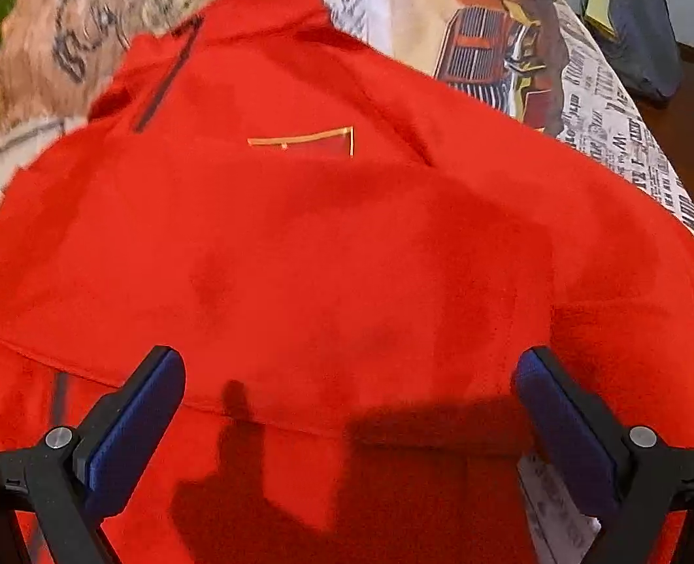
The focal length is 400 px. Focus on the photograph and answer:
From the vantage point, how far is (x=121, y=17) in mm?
347

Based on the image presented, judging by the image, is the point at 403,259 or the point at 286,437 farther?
the point at 403,259

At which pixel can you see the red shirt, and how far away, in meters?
(329, 253), 0.167 meters

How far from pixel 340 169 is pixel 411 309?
0.074m

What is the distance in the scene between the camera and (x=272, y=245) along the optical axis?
171 mm

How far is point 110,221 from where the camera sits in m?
0.184

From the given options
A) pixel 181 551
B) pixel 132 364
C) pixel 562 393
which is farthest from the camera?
pixel 132 364

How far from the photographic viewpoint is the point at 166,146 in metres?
0.204

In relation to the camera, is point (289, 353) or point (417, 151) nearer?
point (289, 353)

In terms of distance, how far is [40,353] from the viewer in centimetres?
16.0

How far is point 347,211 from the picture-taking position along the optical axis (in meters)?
0.173

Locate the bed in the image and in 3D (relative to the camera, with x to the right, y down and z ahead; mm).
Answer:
(493, 4), at (145, -268, 307)

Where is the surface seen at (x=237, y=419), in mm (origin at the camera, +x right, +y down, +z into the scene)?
(-41, 53, 143)

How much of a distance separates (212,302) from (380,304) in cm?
7.0

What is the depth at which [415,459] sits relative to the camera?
0.131 meters

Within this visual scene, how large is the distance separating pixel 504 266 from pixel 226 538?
152mm

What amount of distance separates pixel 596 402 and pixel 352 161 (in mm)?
146

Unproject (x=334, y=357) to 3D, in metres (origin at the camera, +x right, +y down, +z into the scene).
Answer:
(-0.005, 0.028, 0.149)

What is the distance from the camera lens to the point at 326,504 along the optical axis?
125 mm
